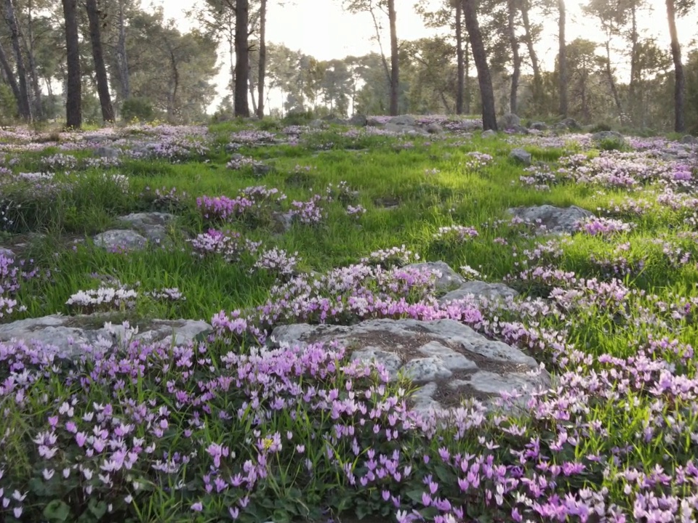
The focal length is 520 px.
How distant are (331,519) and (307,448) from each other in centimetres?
43

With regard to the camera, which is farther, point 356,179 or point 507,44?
point 507,44

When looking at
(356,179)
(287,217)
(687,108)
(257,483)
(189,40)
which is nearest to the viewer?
(257,483)

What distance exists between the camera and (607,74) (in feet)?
169

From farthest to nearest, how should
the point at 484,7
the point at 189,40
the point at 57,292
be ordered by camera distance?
the point at 189,40
the point at 484,7
the point at 57,292

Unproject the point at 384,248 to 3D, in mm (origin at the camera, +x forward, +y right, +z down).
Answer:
(6587, 448, -170)

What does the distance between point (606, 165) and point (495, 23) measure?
3058 centimetres

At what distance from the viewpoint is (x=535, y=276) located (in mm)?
5468

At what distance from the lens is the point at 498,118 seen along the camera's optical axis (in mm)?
25959

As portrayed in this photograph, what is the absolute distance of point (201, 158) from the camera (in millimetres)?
12552

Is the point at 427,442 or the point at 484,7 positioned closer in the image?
the point at 427,442

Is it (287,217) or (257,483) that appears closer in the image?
(257,483)

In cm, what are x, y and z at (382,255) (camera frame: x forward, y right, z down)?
(608, 39, -7)

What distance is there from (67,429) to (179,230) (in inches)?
174

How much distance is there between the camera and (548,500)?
222 cm

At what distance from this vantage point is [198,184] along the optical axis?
8.57 meters

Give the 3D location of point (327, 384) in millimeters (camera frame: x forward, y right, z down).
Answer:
(3022, -123, 713)

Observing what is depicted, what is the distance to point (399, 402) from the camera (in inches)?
114

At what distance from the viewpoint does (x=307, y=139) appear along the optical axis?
15338 mm

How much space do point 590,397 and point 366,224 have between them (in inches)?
193

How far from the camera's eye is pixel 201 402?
2957mm

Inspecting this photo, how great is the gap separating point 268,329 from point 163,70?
7350cm

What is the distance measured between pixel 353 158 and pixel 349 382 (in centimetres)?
997
